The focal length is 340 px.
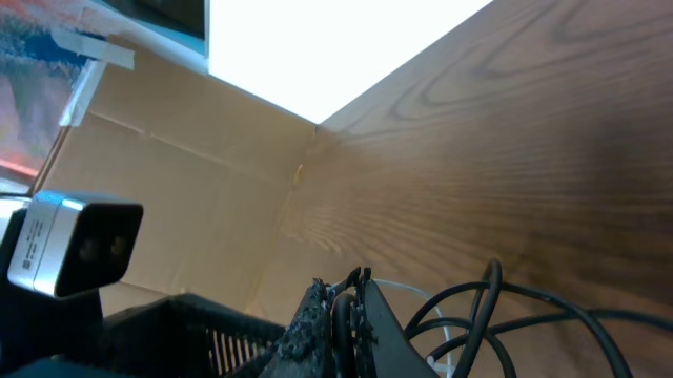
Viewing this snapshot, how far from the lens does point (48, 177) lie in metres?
0.820

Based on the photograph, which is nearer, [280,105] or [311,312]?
[311,312]

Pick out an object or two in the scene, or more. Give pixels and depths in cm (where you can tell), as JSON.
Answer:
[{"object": "cardboard wall", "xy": [189, 180], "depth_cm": 92.9}, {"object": "black cord", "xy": [489, 305]}]

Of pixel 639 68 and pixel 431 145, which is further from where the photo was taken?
pixel 431 145

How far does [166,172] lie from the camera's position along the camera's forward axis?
2.979ft

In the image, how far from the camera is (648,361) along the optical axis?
16.4cm

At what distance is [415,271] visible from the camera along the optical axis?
0.352m

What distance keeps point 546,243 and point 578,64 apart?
14.6 cm

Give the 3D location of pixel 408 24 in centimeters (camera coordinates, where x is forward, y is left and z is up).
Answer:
(50.6, -11.2, 24.3)

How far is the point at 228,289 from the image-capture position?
3.163ft

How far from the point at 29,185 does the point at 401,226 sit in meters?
0.899

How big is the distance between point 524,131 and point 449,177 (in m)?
0.089

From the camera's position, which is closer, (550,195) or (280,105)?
(550,195)

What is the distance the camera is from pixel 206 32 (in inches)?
30.09

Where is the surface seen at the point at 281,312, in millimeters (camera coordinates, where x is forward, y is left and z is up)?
(696, 106, -256)

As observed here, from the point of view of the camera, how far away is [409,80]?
1.815 feet

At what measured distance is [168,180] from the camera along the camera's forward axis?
910 mm

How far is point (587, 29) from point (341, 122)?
0.595 m
